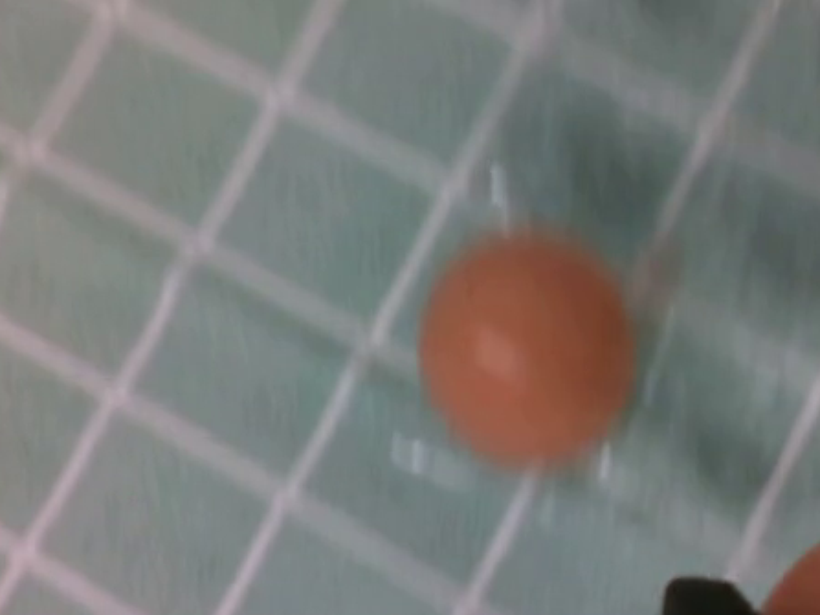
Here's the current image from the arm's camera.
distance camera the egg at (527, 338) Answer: 20 centimetres
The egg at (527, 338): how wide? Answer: 4 centimetres
